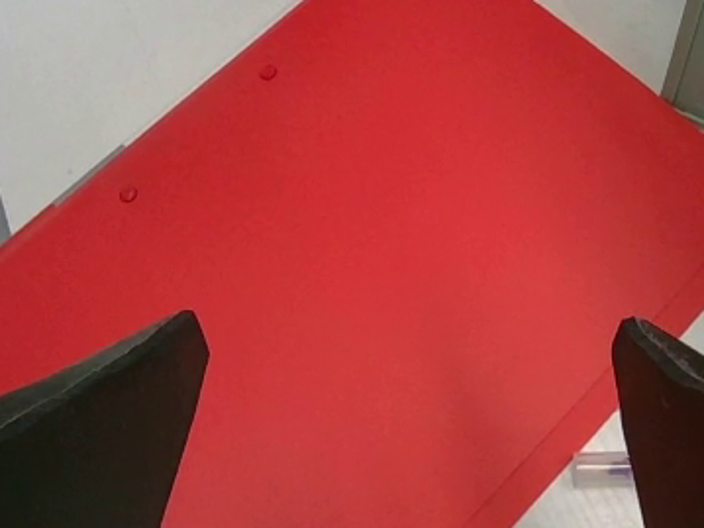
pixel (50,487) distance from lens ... 9.8cm
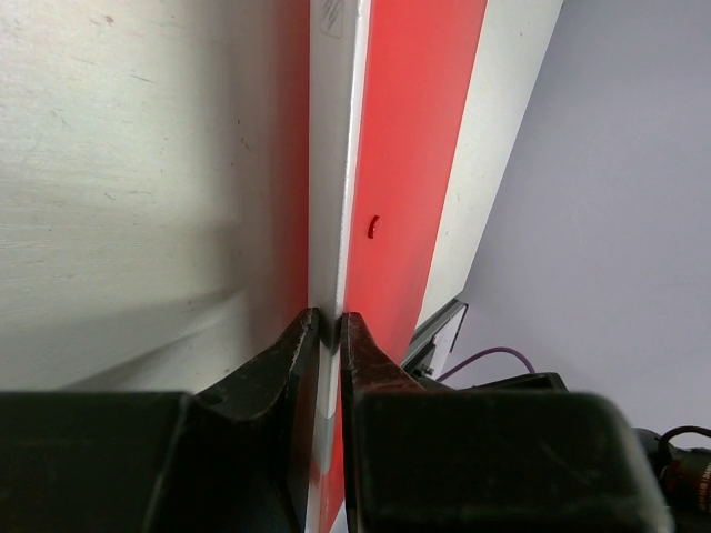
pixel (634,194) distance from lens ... 60.7cm
